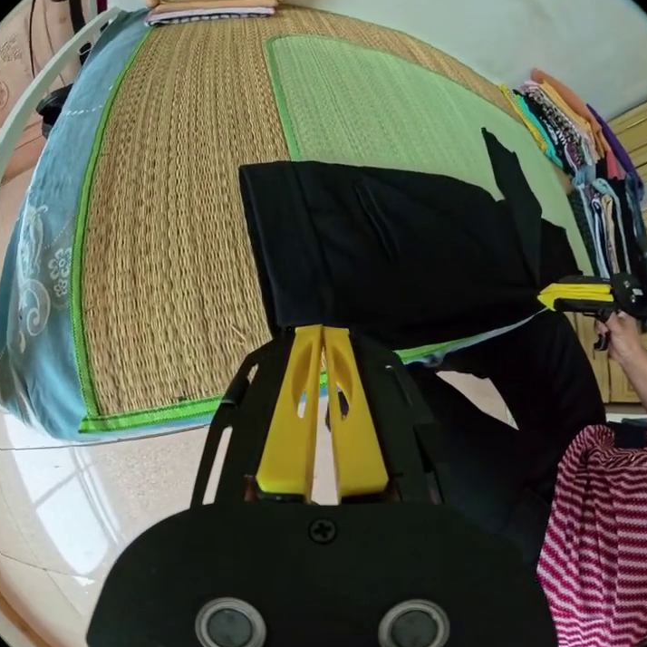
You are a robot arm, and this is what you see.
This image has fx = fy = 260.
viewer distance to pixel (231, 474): 60 mm
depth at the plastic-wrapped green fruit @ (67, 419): not in this picture
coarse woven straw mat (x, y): (175, 195)
